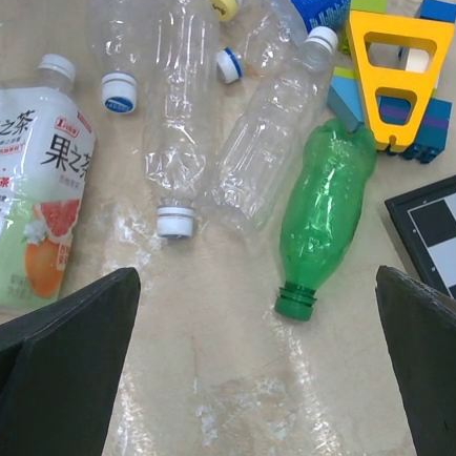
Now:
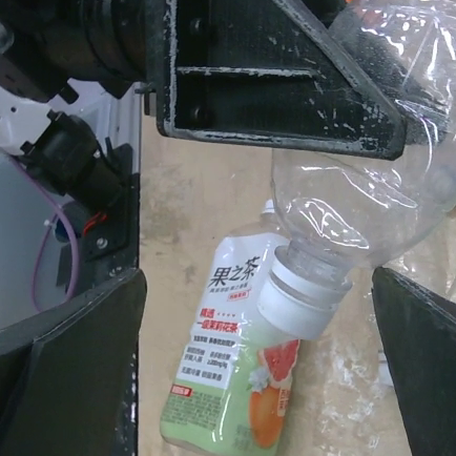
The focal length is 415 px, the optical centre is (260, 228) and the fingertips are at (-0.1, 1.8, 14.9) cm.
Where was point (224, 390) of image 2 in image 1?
out of view
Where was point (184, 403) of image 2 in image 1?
out of view
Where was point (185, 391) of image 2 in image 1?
out of view
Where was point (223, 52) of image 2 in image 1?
out of view
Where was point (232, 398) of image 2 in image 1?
[5, 250]
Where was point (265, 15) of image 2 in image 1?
out of view
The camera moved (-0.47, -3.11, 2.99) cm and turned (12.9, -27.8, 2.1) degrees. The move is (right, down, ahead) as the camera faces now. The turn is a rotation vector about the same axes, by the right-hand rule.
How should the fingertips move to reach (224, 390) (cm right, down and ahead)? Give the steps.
Same point in image 1: out of view, so can't triangulate
Depth by eye ≈ 29.0 cm
Right of the camera = (x − centre x) × depth / focal length = (224 − 260) × 29.0 / 415 = -2.5 cm
Down from the camera = (y − centre y) × depth / focal length = (390 − 228) × 29.0 / 415 = 11.3 cm
From the fingertips = (right, down, depth) − fingertips = (-2.5, 11.3, 29.0) − (-0.1, 1.8, 14.9) = (-2.4, 9.5, 14.1) cm
Is that point where the fingertips would close? no
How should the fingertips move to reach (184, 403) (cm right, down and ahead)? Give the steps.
Same point in image 1: out of view, so can't triangulate
Depth by eye ≈ 29.8 cm
Right of the camera = (x − centre x) × depth / focal length = (184 − 260) × 29.8 / 415 = -5.5 cm
Down from the camera = (y − centre y) × depth / focal length = (403 − 228) × 29.8 / 415 = 12.6 cm
From the fingertips = (right, down, depth) − fingertips = (-5.5, 12.6, 29.8) − (-0.1, 1.8, 14.9) = (-5.4, 10.8, 14.9) cm
Is that point where the fingertips would close? no
